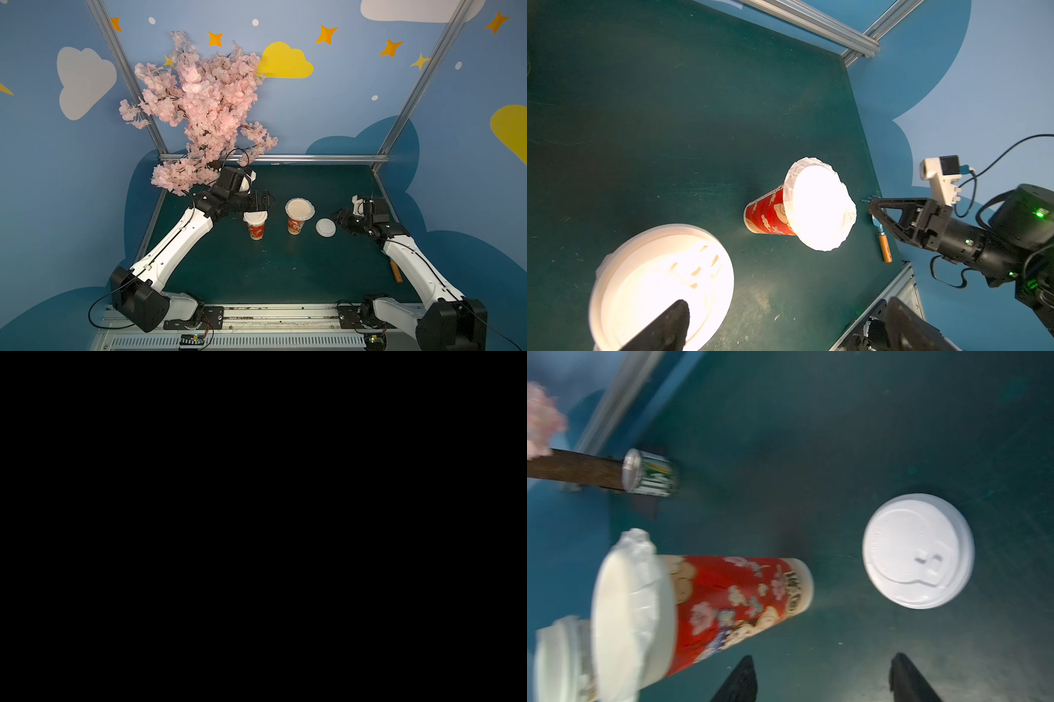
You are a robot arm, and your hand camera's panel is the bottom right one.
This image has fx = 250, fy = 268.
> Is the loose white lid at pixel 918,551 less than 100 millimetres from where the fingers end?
Nope.
